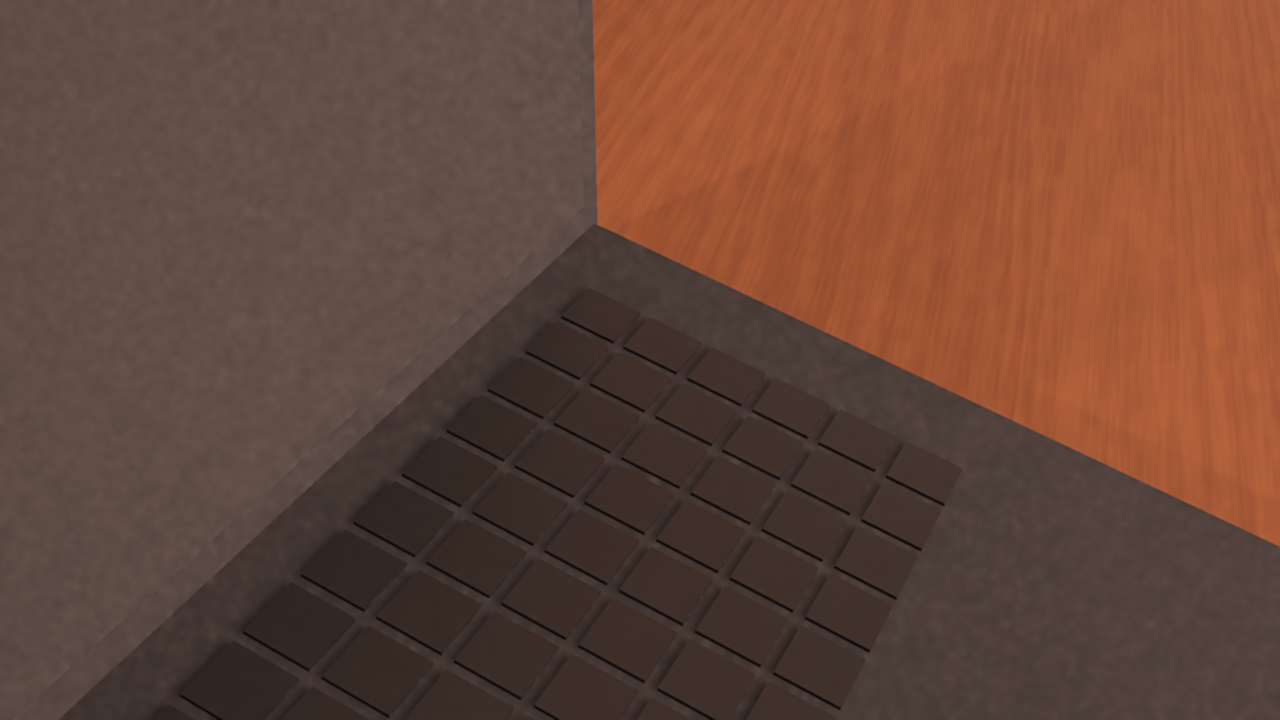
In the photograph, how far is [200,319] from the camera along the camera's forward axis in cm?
28.7

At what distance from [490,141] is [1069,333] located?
0.662ft

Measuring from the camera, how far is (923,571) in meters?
0.357

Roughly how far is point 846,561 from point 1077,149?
0.894 feet

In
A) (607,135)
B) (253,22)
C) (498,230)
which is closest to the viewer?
(253,22)

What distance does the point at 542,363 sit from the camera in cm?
38.6

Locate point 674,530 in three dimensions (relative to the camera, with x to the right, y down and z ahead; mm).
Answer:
(8, 39, 349)

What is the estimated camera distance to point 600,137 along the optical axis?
1.639 feet

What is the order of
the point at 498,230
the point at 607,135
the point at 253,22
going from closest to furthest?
1. the point at 253,22
2. the point at 498,230
3. the point at 607,135

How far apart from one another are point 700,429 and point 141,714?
15.2 cm

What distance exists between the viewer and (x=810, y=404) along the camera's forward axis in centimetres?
39.5

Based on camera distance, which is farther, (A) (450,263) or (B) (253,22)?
(A) (450,263)

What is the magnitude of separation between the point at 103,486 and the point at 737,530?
145mm

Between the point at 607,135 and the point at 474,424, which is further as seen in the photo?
the point at 607,135

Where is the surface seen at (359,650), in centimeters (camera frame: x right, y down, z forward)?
(-5.7, 5.9, 30.4)

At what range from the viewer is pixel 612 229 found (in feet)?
1.509

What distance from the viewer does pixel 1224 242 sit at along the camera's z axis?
21.04 inches

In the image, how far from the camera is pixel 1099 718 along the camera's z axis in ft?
1.093

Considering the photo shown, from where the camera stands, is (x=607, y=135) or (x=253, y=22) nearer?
(x=253, y=22)

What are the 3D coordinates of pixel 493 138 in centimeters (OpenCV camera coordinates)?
(-3.6, -5.5, 37.3)

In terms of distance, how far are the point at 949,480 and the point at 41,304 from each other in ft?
0.741

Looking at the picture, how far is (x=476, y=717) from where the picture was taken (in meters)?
0.297

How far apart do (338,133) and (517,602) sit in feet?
0.347
